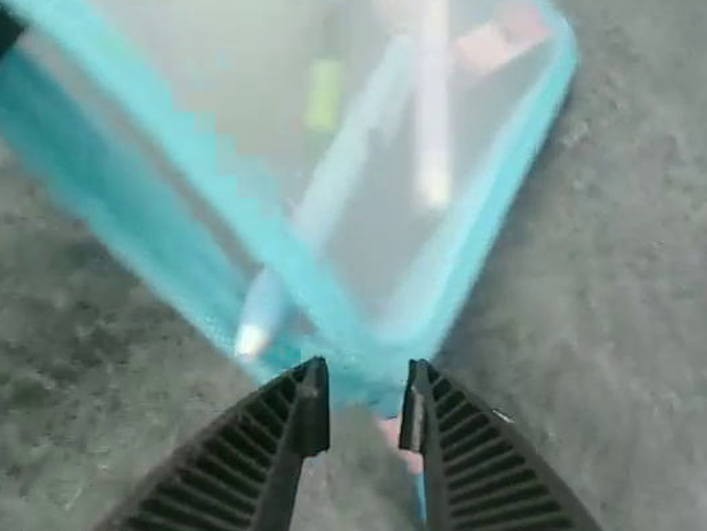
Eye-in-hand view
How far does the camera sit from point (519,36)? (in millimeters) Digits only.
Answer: 234
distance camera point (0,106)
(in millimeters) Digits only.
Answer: 126
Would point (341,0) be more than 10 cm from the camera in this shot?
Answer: yes
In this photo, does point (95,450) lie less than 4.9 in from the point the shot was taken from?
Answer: no
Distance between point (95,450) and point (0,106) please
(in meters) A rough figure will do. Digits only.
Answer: 0.12
